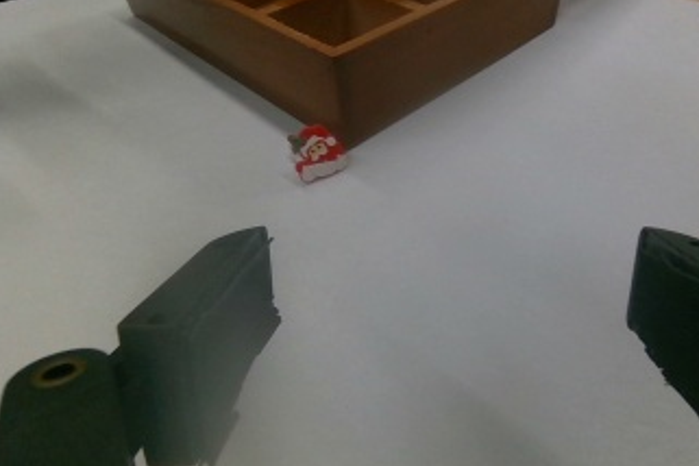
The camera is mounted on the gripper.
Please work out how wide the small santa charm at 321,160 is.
To fit around the small santa charm at 321,160, the fingers should spread 2.1 centimeters.
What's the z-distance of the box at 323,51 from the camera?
From the lens, the box at 323,51 is about 20.5 centimeters away.
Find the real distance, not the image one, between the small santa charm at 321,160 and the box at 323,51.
The small santa charm at 321,160 and the box at 323,51 are 4.8 centimeters apart.
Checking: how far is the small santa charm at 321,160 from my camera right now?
The small santa charm at 321,160 appears at a camera distance of 22.1 centimeters.
